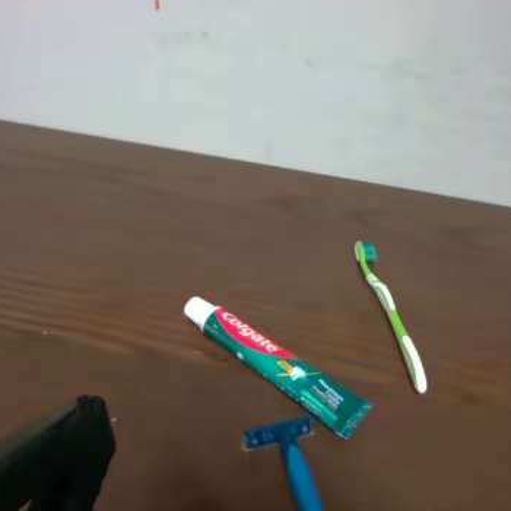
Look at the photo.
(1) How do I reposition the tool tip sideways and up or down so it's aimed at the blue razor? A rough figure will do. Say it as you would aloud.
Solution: Three centimetres to the left; fifteen centimetres down.
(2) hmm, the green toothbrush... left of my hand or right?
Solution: Right.
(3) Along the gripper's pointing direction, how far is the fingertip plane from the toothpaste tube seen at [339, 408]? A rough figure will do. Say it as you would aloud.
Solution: Fifteen centimetres.
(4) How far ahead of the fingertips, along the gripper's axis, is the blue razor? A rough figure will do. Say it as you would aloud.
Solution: Thirteen centimetres.
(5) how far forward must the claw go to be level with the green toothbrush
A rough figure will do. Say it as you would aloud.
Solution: Thirty-four centimetres.
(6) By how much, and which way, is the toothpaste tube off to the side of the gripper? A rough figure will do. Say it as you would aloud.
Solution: One centimetre to the right.
